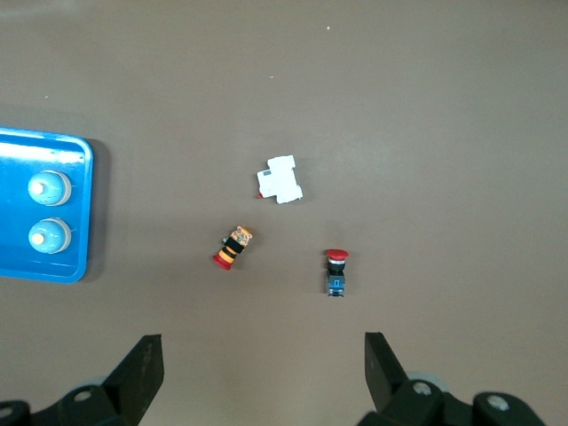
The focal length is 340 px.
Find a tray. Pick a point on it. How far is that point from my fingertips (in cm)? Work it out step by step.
Where the fingertips would meet: at (263, 339), depth ≈ 16.4 cm
Tray: at (30, 153), depth ≈ 61.8 cm
Ahead = object depth - fingertip depth = 61.8 - 16.4 = 45.4 cm
Right of the fingertips ≈ -45.3 cm
Down from the fingertips ≈ -17.1 cm
Straight-line distance = sqrt(ahead^2 + right^2 + down^2) = sqrt(45.4^2 + (-45.3)^2 + (-17.1)^2) = 66.4 cm
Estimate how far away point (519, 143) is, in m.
0.60
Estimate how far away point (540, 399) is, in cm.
64.4
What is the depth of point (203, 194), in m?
0.62
